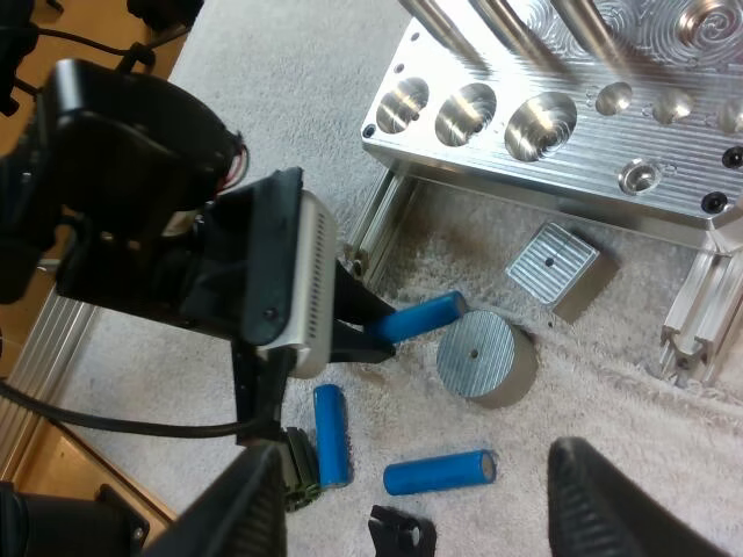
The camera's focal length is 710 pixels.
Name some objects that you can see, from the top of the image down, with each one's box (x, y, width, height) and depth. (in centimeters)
- metal plate with holes: [362, 0, 381, 253], 33.7 cm
- metal rod: [399, 0, 86, 66], 43.5 cm
- metal rod: [550, 0, 71, 60], 35.3 cm
- metal rod: [469, 0, 98, 73], 39.2 cm
- metal rod: [344, 169, 51, 107], 48.0 cm
- metal rod: [360, 175, 58, 115], 47.5 cm
- metal plate with holes: [506, 223, 110, 100], 36.9 cm
- metal rod: [661, 252, 82, 134], 32.7 cm
- metal rod: [0, 292, 94, 188], 70.1 cm
- round metal cylinder: [437, 311, 101, 97], 38.3 cm
- black plastic clamp: [368, 506, 69, 51], 39.9 cm

